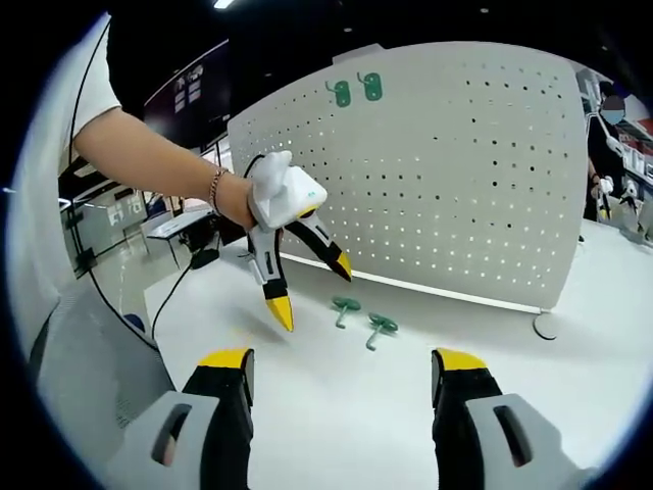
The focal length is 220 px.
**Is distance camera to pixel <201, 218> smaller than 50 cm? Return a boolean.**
false

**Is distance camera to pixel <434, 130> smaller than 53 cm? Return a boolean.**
true

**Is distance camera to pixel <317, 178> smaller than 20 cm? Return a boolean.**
false

